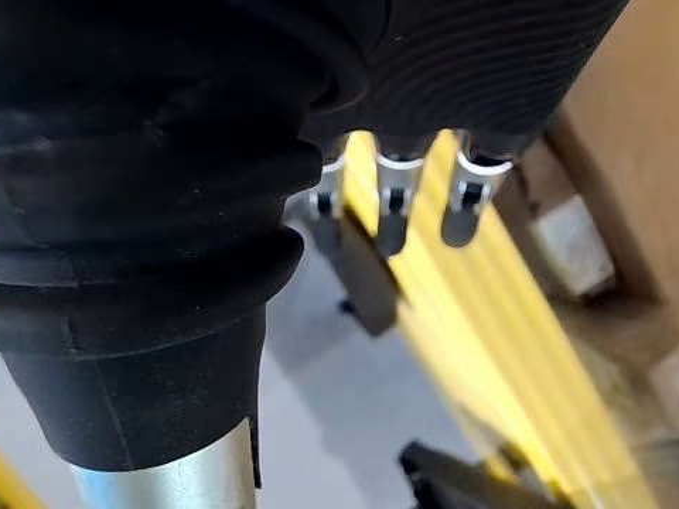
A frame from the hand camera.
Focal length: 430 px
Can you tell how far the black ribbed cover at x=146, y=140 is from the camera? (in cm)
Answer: Approx. 5.0 cm.
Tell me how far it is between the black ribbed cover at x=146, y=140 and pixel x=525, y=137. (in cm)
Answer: Approx. 9.4 cm.
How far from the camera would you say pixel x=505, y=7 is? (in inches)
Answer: Approx. 2.6 in.
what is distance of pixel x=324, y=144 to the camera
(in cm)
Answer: Approx. 10.7 cm.
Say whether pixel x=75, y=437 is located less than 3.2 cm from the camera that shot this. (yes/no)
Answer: No.
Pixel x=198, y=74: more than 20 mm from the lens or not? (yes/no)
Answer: Yes.
